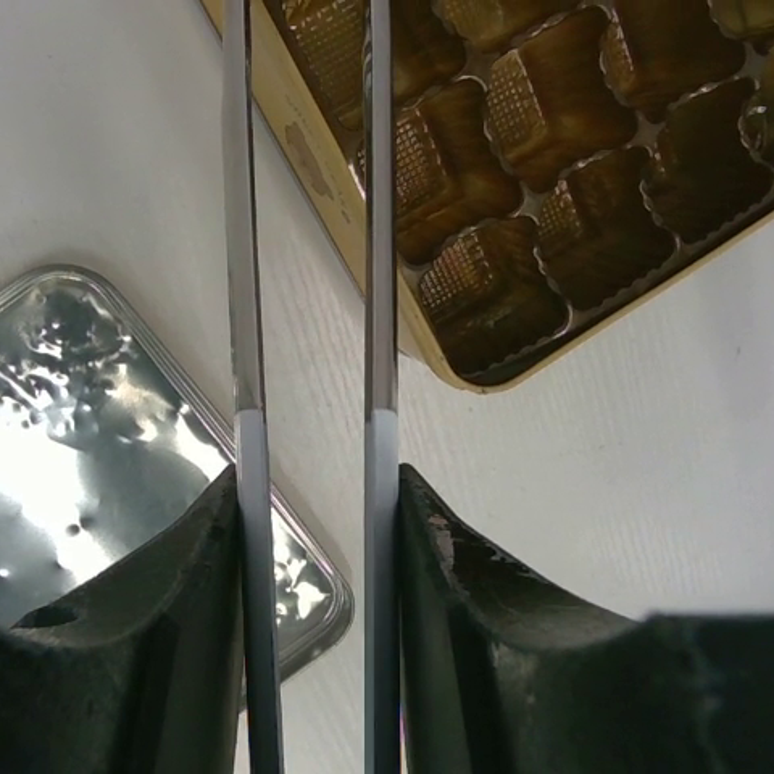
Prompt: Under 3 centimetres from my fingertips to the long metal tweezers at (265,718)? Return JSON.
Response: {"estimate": false}

